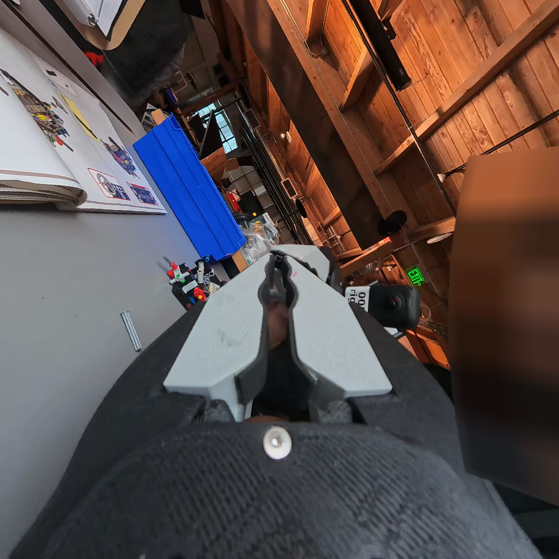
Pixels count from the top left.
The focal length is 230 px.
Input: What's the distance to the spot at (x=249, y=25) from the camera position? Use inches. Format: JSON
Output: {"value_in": 158}
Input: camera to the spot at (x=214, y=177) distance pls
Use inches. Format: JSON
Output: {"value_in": 46}
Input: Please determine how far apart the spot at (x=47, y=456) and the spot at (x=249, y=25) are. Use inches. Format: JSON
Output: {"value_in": 233}
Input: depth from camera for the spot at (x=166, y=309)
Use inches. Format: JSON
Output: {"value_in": 10}
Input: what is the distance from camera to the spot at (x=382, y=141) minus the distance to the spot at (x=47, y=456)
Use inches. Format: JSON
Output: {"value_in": 146}
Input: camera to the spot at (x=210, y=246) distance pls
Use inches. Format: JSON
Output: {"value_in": 20}
